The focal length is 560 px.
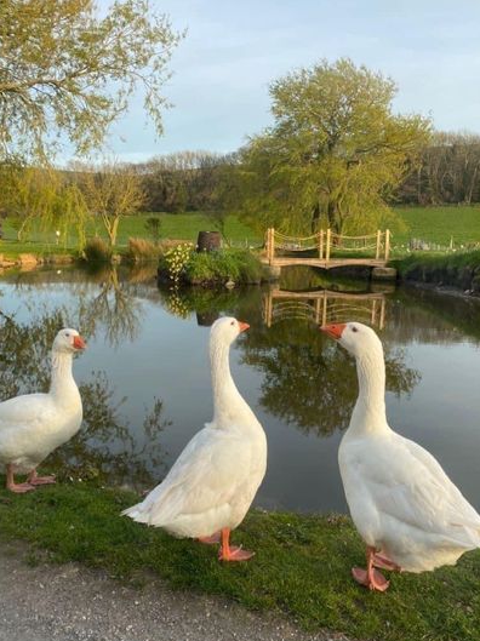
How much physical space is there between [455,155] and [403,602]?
6854cm

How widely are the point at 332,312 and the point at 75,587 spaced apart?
59.1ft

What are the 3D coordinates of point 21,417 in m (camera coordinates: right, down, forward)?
(-2.18, 0.97, 5.57)

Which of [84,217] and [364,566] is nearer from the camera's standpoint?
[364,566]

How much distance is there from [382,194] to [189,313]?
2427cm

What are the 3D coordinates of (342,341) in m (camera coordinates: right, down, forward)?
(0.85, 0.17, 4.62)

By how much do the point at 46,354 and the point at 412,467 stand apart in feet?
35.5

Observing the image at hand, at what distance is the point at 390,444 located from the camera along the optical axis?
4120mm

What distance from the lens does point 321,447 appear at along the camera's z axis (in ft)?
25.9

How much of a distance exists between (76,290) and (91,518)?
21.6m

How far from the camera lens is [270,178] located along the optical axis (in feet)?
125

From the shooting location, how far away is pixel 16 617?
3766 millimetres

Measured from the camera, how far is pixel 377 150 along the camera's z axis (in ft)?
122

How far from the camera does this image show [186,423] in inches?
343

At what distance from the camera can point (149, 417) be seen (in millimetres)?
8907

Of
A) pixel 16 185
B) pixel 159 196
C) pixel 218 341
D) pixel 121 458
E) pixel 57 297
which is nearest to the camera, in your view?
pixel 218 341

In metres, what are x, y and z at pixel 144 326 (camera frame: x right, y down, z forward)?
(-2.95, 0.19, 17.31)

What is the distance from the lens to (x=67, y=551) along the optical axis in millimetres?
4533

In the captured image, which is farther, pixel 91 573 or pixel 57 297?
pixel 57 297

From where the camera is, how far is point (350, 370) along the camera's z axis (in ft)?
40.2

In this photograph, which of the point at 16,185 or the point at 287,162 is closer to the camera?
the point at 16,185

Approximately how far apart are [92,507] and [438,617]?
3.17 meters

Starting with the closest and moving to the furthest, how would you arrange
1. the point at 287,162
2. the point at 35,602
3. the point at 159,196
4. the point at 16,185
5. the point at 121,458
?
the point at 35,602 < the point at 121,458 < the point at 16,185 < the point at 287,162 < the point at 159,196
